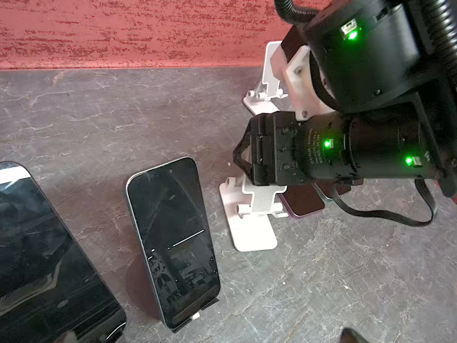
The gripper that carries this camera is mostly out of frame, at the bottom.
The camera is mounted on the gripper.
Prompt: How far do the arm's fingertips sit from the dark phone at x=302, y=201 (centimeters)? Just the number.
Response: 37.2

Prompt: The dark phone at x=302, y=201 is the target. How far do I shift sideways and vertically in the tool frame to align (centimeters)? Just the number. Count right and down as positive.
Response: [15.6, 11.5]

